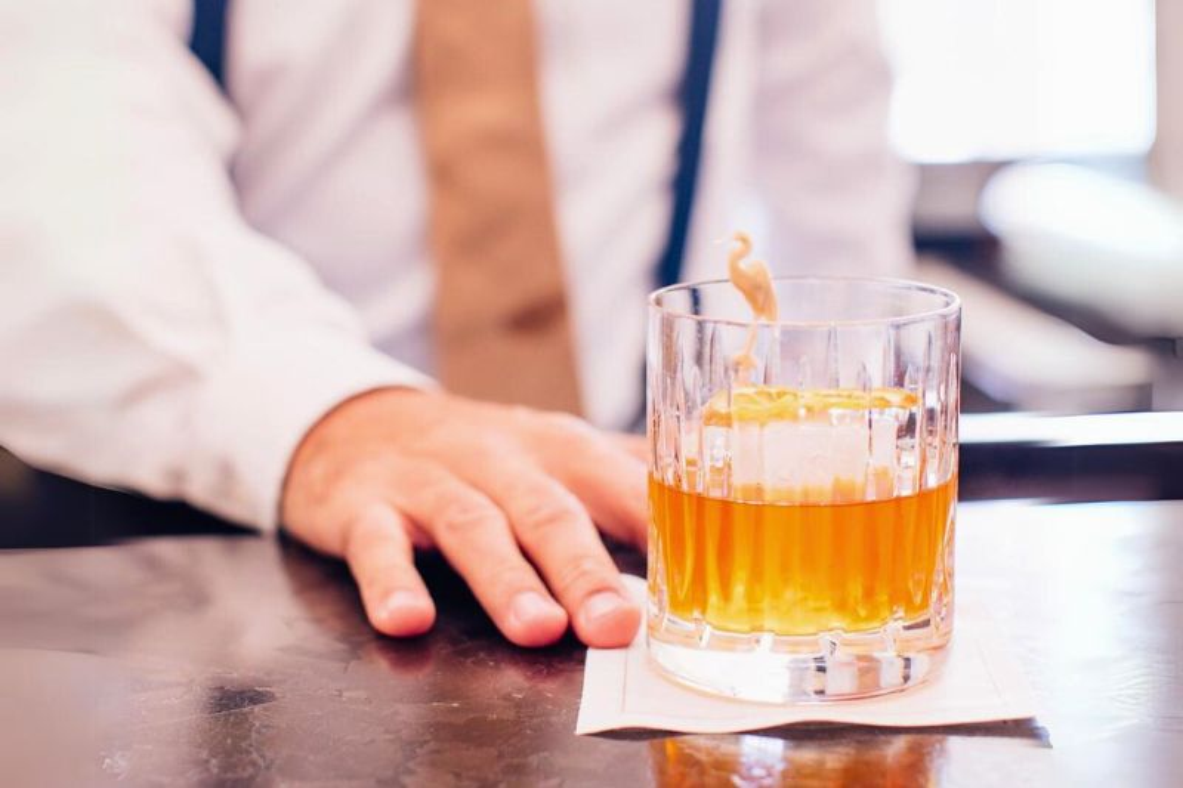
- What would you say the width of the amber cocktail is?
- 80 mm
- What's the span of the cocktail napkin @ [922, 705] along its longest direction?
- 116 mm
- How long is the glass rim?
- 84 mm
